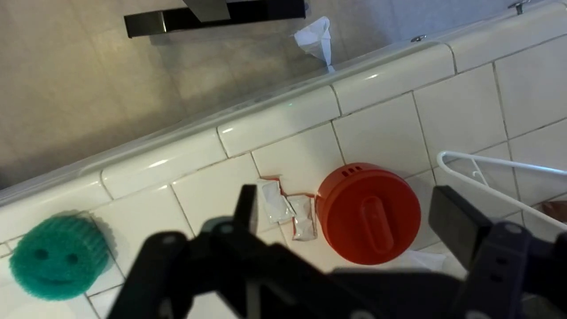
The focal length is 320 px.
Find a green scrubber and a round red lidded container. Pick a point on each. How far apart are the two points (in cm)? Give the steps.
Green scrubber: pixel (59, 259), depth ≈ 38.2 cm
Round red lidded container: pixel (370, 217), depth ≈ 37.7 cm
Gap across the image ≈ 36.8 cm
Depth gap = 38.2 - 37.7 = 0.5 cm
Straight-line distance = √(gap across the image² + depth gap²) = √(36.8² + 0.5²) = 36.8 cm
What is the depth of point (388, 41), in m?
1.32
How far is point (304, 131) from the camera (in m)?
0.42
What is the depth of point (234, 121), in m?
0.41
